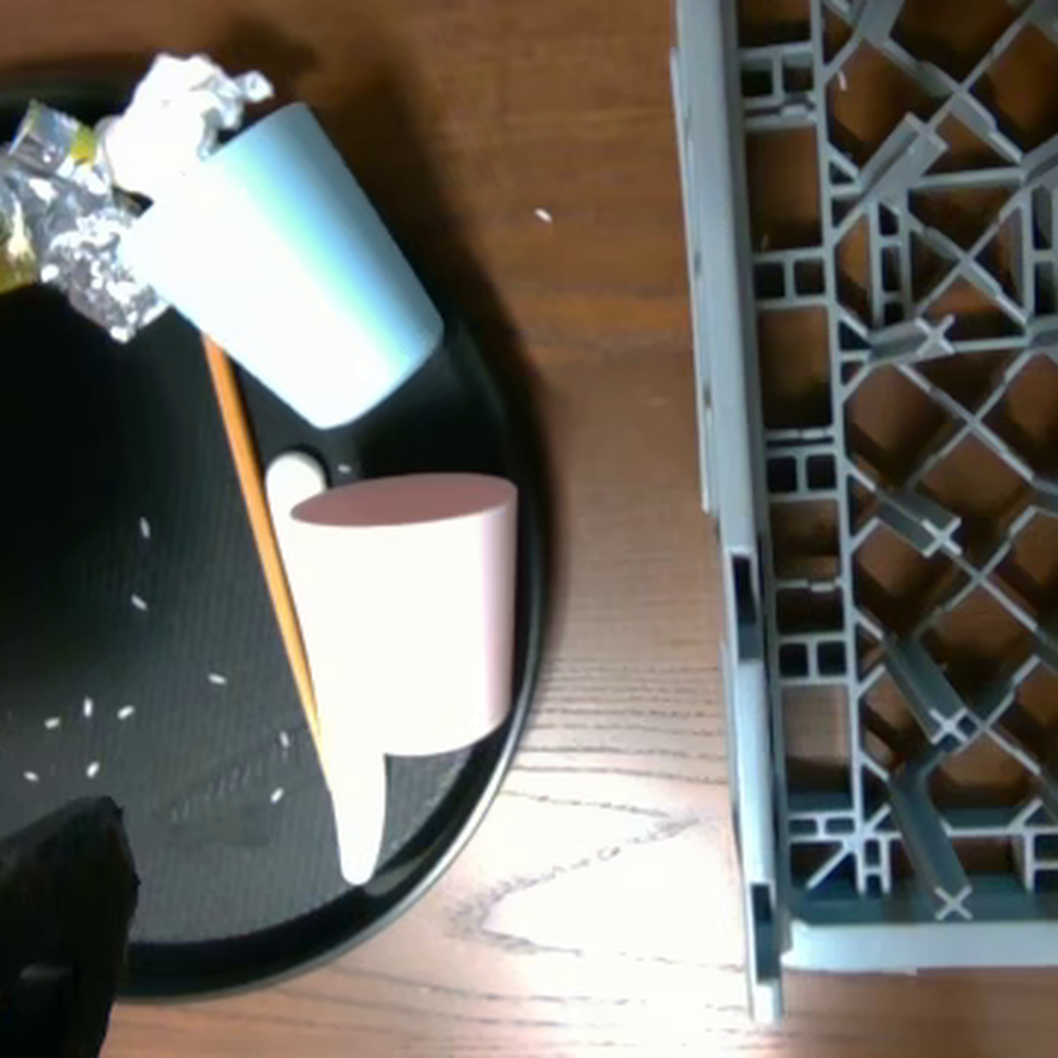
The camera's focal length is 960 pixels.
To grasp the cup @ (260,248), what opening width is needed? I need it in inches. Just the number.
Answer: 3.4
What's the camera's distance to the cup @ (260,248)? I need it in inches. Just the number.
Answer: 11.2
